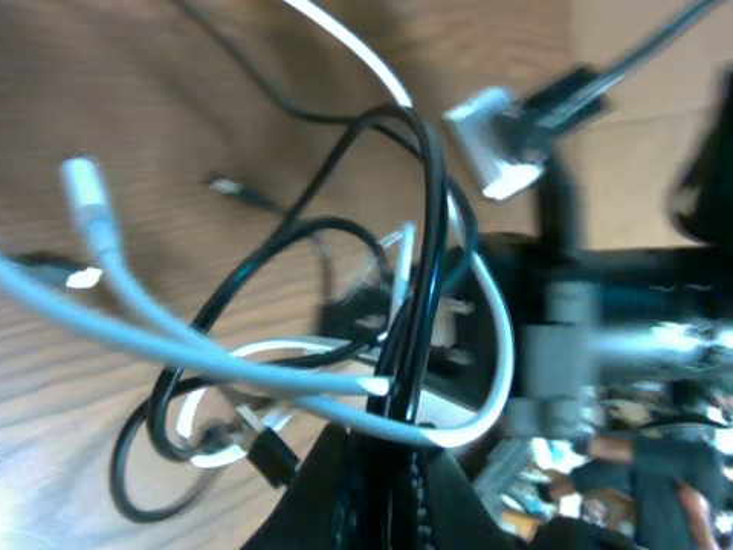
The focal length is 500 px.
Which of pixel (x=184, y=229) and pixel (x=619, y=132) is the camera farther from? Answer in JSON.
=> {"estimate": "pixel (x=619, y=132)"}
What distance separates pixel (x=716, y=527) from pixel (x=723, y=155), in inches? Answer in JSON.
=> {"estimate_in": 90.3}
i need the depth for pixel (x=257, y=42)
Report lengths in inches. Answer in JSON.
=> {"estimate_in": 12.0}
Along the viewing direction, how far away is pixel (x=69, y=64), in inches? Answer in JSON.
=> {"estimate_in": 8.9}
